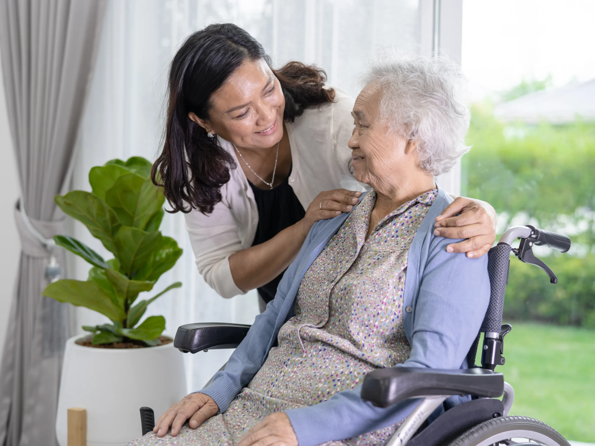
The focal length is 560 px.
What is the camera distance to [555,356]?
2.46 m

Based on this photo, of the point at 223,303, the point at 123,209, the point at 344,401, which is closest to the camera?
the point at 344,401

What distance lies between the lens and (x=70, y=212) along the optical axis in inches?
81.4

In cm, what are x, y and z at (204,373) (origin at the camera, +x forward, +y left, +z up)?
(254, 42, -68)

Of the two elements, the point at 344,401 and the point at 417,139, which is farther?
the point at 417,139

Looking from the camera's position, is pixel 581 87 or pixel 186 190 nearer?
pixel 186 190

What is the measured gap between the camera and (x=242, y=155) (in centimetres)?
183

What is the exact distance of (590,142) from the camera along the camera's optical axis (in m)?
2.14

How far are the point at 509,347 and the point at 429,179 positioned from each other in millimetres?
1381

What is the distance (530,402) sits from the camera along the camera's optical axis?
253 cm

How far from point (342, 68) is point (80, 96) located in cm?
122

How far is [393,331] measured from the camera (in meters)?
1.27

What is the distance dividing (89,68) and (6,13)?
45cm

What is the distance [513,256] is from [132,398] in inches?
64.8

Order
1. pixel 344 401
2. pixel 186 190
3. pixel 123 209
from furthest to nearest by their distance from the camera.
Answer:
1. pixel 123 209
2. pixel 186 190
3. pixel 344 401

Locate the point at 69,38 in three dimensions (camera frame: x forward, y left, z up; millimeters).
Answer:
(2482, 1008, 818)

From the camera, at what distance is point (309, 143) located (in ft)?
5.79

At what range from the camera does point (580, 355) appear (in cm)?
232

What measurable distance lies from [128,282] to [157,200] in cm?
31

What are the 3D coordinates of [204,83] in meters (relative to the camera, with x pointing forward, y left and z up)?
(1.51, 0.25, 0.38)

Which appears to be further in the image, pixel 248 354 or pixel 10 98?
pixel 10 98

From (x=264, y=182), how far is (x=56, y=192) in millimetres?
1254

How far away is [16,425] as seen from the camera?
2.64 m
